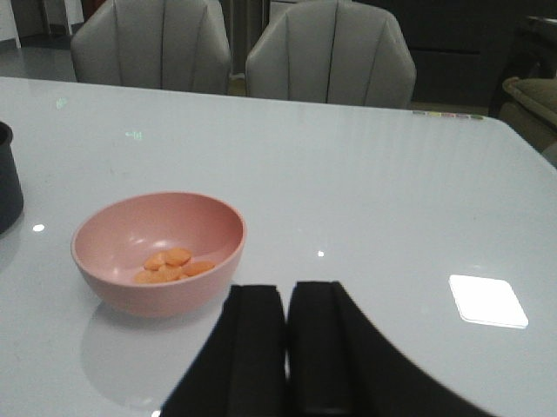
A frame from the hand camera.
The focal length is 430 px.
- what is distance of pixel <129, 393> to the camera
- 11.2 inches.
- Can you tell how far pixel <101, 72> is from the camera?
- 52.2 inches.
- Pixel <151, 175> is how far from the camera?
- 22.1 inches.
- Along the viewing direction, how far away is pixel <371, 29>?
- 48.8 inches.
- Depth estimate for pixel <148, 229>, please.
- 15.5 inches.
